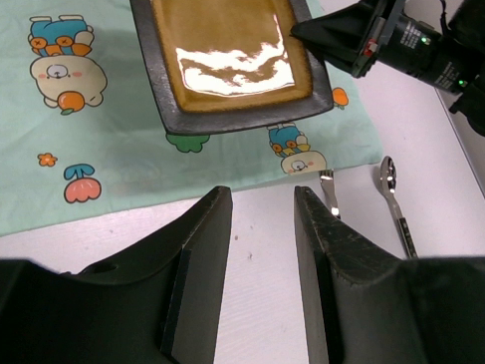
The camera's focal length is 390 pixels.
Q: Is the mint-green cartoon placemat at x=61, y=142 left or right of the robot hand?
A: Left
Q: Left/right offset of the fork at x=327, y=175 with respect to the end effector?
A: Right: 8.0 centimeters
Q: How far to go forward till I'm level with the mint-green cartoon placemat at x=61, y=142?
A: Around 16.4 centimeters
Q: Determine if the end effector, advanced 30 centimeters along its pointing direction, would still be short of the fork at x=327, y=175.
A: No
